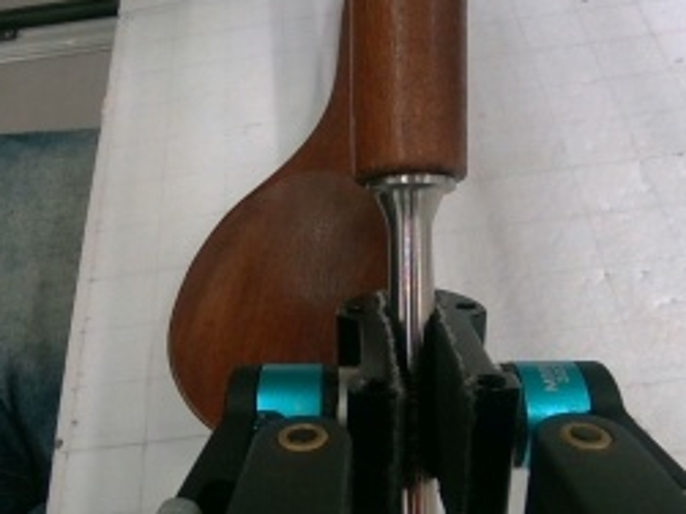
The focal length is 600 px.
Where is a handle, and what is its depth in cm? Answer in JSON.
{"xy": [405, 23], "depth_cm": 10.3}
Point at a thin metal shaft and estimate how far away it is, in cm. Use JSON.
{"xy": [411, 192], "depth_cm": 10.6}
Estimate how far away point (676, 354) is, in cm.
16.7
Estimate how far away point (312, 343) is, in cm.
16.9
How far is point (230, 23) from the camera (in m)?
0.26
